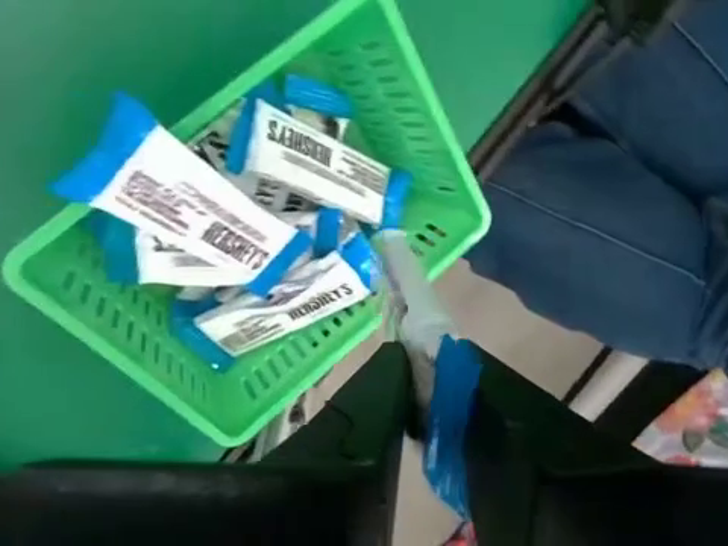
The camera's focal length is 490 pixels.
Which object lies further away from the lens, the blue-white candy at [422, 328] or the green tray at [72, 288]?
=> The more distant is the green tray.
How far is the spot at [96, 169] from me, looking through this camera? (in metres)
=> Somewhere near 0.134 m.
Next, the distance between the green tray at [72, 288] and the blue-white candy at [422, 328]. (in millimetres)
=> It comes to 132 mm.
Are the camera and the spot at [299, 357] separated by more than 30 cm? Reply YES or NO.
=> NO.
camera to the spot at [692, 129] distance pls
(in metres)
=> Maybe 0.552 m.
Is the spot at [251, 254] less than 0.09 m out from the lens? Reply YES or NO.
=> NO.
